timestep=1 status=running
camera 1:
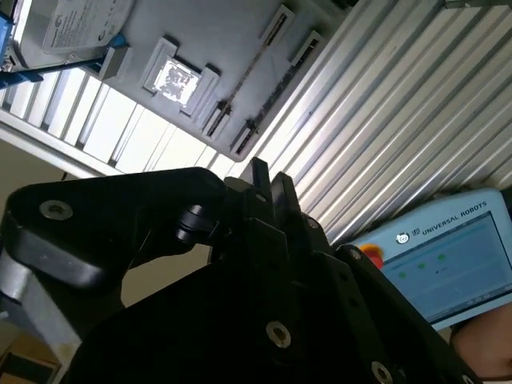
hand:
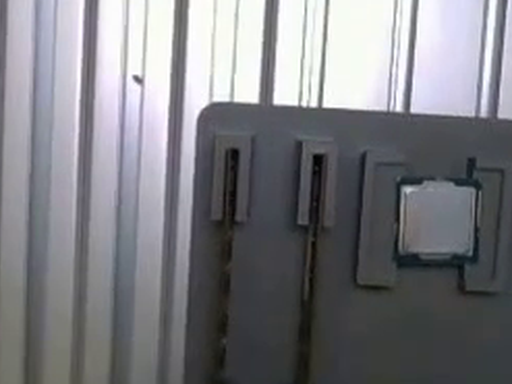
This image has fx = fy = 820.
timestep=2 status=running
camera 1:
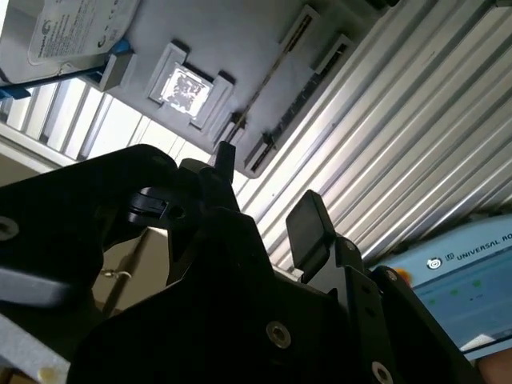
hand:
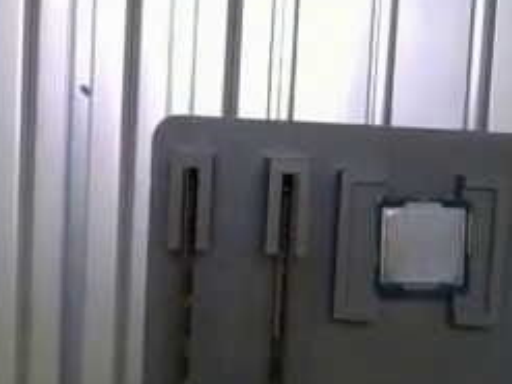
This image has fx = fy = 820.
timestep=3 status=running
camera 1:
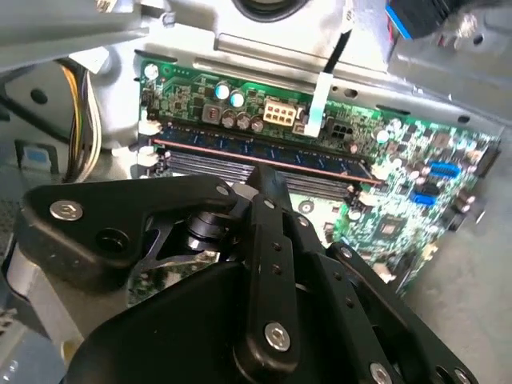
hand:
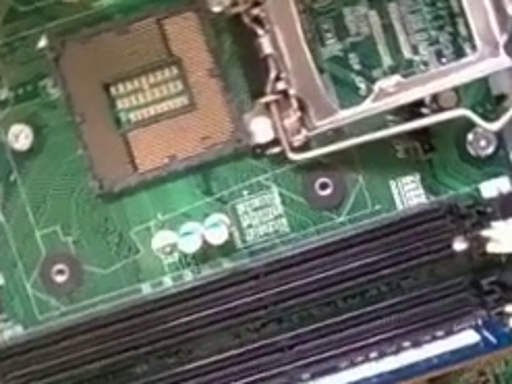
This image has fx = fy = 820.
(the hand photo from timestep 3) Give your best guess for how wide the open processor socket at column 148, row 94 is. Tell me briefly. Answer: About 4.0 centimetres.
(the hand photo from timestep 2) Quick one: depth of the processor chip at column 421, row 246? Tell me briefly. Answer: Close to 31.1 centimetres.
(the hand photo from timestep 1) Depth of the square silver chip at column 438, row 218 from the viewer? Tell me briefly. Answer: Roughly 34.9 centimetres from the viewpoint.
